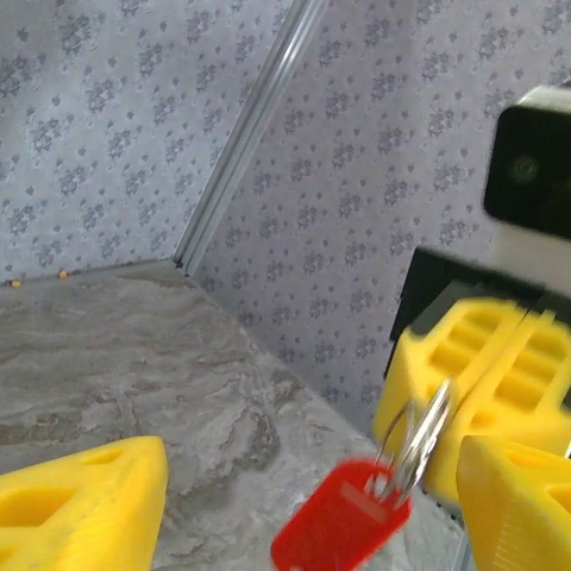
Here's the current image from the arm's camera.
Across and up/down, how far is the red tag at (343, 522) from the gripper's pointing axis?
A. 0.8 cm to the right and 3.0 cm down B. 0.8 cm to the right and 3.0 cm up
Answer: A
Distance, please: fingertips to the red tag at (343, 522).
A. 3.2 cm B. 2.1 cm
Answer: A
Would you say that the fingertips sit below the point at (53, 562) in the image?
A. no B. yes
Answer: A
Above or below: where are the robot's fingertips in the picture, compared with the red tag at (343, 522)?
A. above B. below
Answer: A
